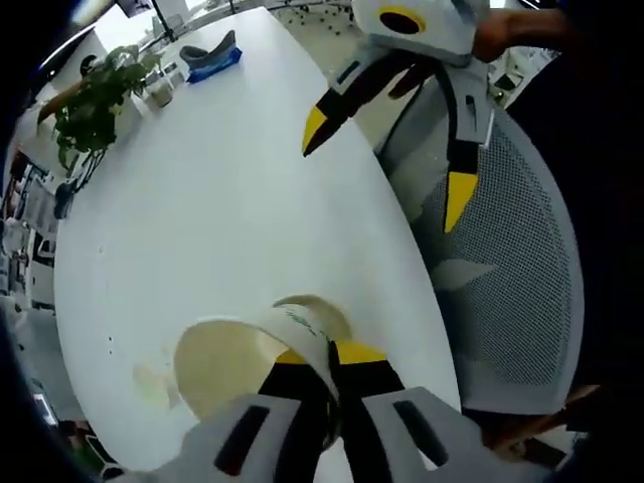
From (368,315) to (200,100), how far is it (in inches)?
22.54

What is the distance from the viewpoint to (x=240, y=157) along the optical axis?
11.96 inches

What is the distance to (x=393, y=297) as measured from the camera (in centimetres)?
24.6

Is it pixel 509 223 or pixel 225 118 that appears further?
pixel 225 118

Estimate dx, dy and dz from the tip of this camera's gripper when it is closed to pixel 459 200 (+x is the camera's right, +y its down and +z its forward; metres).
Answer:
(0.093, -0.078, 0.001)

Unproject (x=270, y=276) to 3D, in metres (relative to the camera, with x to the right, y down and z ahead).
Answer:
(-0.071, 0.044, 0.254)

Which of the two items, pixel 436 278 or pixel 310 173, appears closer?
pixel 436 278

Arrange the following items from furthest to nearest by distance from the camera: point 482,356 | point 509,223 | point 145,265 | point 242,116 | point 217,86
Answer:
point 217,86 > point 242,116 > point 145,265 > point 482,356 > point 509,223

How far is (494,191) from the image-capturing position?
166mm

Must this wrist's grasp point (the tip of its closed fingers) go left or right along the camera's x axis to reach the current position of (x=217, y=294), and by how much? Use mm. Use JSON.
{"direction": "left", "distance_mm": 142}

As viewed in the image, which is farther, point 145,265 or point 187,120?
point 187,120

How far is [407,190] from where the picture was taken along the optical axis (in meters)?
0.284

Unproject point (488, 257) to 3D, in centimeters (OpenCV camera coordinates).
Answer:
(17.8, 1.8, 18.6)

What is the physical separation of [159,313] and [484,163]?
47.3 centimetres

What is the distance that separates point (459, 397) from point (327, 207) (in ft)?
1.131

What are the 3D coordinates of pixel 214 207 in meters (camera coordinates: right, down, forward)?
(-0.167, -0.048, 0.281)

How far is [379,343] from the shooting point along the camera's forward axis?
0.231 m

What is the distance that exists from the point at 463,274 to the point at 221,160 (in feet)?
1.289

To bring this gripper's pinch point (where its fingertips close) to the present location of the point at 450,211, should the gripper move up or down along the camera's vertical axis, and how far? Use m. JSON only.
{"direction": "up", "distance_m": 0.071}

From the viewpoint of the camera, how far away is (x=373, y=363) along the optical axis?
0.079 metres

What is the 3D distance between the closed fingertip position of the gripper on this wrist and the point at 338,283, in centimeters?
12.8

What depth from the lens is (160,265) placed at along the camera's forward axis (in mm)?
259

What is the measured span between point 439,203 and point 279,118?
29.6 centimetres

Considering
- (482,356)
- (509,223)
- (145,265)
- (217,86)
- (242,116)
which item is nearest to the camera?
(509,223)

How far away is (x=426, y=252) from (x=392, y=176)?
12.0 centimetres

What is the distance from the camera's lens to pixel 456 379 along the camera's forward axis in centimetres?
21.1

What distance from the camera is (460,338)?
0.755 feet
